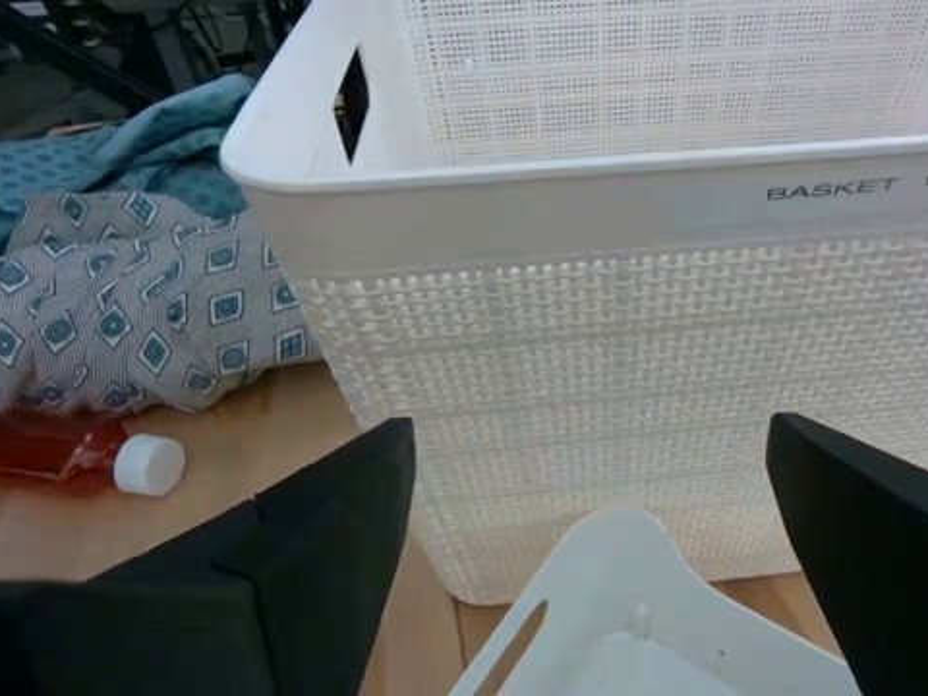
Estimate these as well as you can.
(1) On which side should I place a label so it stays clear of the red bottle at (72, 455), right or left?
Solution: Right.
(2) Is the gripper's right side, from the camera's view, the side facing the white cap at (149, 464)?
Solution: No.
